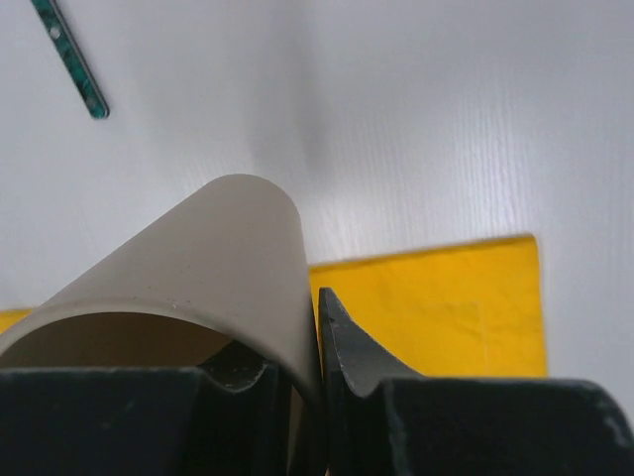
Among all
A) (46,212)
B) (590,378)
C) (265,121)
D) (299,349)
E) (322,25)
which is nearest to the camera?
(299,349)

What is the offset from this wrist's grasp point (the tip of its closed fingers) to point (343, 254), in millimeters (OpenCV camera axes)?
(23, -10, 142)

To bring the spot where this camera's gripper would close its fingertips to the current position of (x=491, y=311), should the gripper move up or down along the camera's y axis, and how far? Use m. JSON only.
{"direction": "down", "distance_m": 0.032}

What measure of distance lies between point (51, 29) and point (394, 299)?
0.310 m

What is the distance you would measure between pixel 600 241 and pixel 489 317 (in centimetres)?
8.9

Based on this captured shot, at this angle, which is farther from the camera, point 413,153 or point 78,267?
point 78,267

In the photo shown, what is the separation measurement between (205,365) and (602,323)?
0.997 ft

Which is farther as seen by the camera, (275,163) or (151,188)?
(151,188)

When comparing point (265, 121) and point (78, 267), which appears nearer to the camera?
point (265, 121)

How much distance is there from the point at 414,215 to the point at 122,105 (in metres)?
0.226

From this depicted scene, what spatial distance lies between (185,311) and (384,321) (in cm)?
24.7

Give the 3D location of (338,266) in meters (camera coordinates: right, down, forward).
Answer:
(0.016, 0.019, 0.294)

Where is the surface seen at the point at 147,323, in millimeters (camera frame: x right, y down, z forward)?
(-62, 30, 140)

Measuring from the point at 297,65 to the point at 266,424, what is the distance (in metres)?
0.238

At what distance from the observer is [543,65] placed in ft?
0.751

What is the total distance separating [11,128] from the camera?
302mm

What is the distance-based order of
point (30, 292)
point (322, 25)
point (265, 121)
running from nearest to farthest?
point (322, 25) → point (265, 121) → point (30, 292)

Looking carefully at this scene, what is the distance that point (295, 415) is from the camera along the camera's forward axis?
109 millimetres

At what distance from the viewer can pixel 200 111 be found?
0.895 ft

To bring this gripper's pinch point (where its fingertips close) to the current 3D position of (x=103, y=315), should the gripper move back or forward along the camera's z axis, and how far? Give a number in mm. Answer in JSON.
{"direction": "back", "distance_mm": 25}

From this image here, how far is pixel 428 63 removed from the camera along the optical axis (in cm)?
23.9

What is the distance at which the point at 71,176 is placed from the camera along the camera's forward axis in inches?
12.11

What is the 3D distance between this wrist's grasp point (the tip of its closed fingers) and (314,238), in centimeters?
14.3

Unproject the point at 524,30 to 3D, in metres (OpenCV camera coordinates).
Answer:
(0.122, -0.123, 0.224)

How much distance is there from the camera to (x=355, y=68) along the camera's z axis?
0.247 m

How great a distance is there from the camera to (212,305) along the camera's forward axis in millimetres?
79

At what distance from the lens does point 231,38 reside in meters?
0.253
